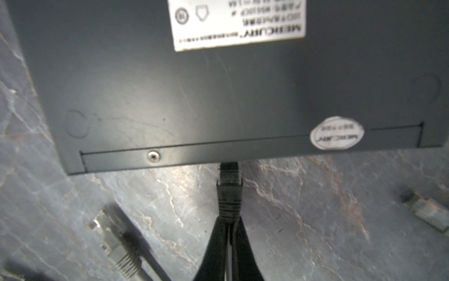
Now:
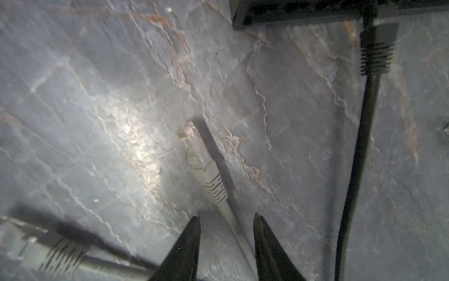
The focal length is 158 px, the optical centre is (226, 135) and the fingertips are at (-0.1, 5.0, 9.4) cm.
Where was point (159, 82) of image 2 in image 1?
[76, 179]
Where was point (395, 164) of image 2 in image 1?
[335, 240]
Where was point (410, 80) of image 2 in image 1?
[338, 155]
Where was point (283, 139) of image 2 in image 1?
[194, 218]
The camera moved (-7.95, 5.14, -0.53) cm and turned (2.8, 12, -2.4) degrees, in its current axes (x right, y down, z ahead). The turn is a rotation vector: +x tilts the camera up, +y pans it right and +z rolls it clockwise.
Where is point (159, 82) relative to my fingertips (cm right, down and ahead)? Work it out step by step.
Same point in image 1: (76, 179)
Lens distortion: small
With the camera's turn undone = (76, 179) rotated by (-2.8, -12, 2.4) degrees = (-11, 192)
Disparity in x = -11 - 159 = -170 px
Pixels from centre = -11 - 226 = -237 px
Depth = (focal length * move right - pixels from centre * move ahead) / disparity = (158 * (-7.95) - (-237) * (-0.53)) / (-170) = (-1256.1 - 125.61) / (-170) = -1381.71 / (-170) = 8.1 cm
Right of the camera: about -3.5 cm
Down from the camera: about -2.5 cm
From the fingertips = (right, down, depth) - fingertips = (-3.5, -2.5, 8.1) - (-0.1, 5.0, 9.4) = (-3.4, -7.5, -1.3) cm
Would closing now pinch that exact spot? no
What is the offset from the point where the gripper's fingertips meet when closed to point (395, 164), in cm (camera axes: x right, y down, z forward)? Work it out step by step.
Same point in image 1: (335, 240)
Lens distortion: small
With the camera's turn undone = (335, 240) rotated by (-2.8, -12, 2.4) degrees = (290, 243)
Disparity in x = 290 - 395 = -105 px
Pixels from centre = 290 - 226 = 64 px
Depth = (focal length * move right - pixels from centre * move ahead) / disparity = (158 * (-7.95) - 64 * (-0.53)) / (-105) = (-1256.1 - (-33.92)) / (-105) = -1222.18 / (-105) = 11.6 cm
Right of the camera = (x - centre x) * depth / focal length = (395 - 226) * 11.6 / 158 = 12.4 cm
Down from the camera = (y - centre y) * depth / focal length = (164 - 135) * 11.6 / 158 = 2.1 cm
From the fingertips = (right, down, depth) - fingertips = (12.4, 2.1, 11.6) - (-0.1, 5.0, 9.4) = (12.5, -2.9, 2.2) cm
Would closing now pinch that exact spot? no
